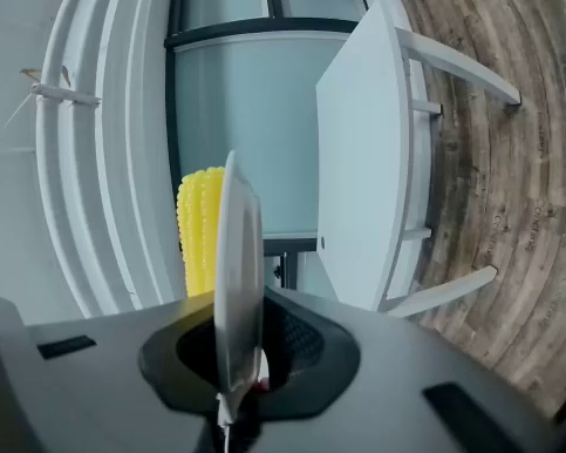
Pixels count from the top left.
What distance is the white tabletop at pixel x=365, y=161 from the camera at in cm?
Measured from the camera, the white tabletop at pixel x=365, y=161 is 44.3 centimeters away.

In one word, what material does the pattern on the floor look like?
Wood

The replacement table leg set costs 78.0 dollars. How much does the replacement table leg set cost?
The replacement table leg set costs 78.0 dollars.

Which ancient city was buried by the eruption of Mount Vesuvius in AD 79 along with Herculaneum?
The city of Pompeii was buried by that eruption.

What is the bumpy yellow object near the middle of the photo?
It looks like an ear of corn.

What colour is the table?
White

